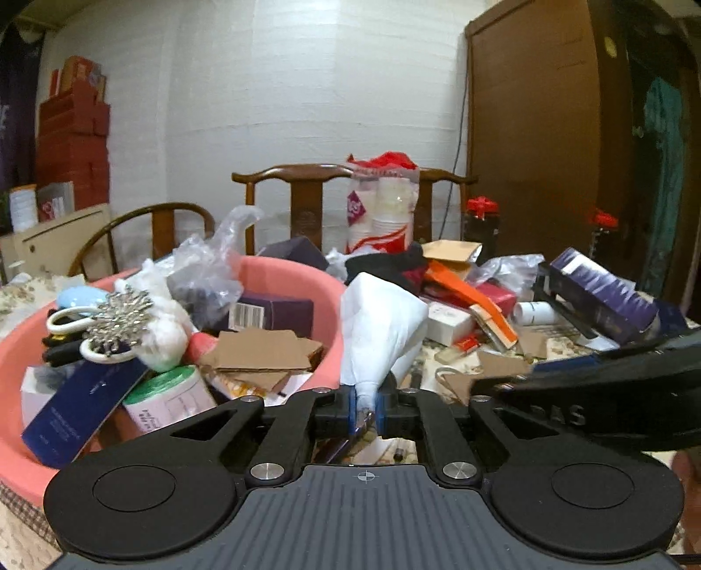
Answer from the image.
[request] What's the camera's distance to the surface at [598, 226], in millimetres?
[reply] About 568mm.
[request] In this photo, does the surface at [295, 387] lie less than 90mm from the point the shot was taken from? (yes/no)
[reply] no
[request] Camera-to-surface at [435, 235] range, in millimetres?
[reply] Estimated at 1503mm.
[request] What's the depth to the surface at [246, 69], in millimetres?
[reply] 1093mm or so.
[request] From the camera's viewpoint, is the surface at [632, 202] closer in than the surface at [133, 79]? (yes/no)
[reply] yes
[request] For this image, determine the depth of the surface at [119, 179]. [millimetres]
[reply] Its depth is about 1185mm.
